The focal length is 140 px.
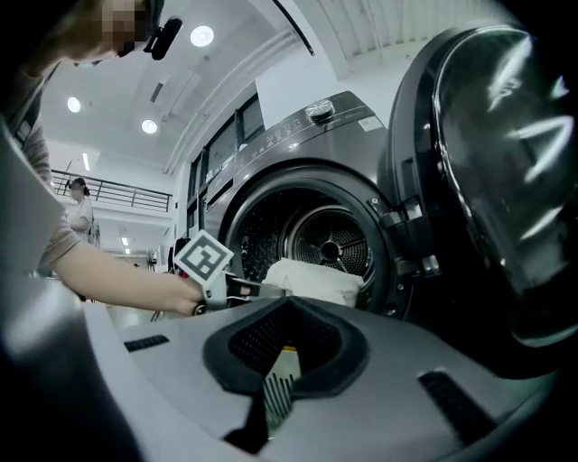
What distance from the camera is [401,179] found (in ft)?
0.430

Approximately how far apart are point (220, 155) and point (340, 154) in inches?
150.18

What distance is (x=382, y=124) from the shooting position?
0.638 feet

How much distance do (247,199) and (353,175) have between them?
26.7 cm

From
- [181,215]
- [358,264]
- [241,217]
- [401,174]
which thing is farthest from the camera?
[181,215]

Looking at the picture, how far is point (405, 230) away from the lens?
0.138 metres

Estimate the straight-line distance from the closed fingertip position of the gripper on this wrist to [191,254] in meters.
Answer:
0.150

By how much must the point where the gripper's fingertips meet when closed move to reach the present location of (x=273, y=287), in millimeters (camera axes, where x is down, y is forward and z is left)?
(50, 118, 20)

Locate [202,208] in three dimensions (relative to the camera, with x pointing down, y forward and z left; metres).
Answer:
(-0.488, 3.085, 2.177)

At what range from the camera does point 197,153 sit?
3.691 metres

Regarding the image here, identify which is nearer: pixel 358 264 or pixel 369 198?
pixel 369 198

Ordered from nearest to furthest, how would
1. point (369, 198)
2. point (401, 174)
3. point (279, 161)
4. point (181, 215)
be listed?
point (401, 174) → point (369, 198) → point (279, 161) → point (181, 215)

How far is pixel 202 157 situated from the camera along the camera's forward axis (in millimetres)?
3445

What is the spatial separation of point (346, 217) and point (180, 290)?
0.693 meters

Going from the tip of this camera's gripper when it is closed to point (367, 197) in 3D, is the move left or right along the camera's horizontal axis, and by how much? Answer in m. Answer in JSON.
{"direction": "right", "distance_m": 0.139}

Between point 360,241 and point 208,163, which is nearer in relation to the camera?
point 360,241

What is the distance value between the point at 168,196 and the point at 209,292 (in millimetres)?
5756

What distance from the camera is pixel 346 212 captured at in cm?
65.7

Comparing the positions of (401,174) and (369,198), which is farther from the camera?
(369,198)

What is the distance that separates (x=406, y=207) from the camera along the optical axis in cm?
14.5

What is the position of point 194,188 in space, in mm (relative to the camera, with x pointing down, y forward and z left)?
(-1274, 3720, 2991)

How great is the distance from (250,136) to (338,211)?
2912 millimetres

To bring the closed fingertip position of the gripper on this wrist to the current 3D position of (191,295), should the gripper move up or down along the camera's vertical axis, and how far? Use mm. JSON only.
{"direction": "down", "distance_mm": 51}

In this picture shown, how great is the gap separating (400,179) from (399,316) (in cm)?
20.5

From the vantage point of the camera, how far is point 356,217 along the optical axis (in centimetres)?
21.8

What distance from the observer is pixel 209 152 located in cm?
350.7

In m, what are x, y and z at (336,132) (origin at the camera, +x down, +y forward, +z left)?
(-0.197, 0.236, -0.097)
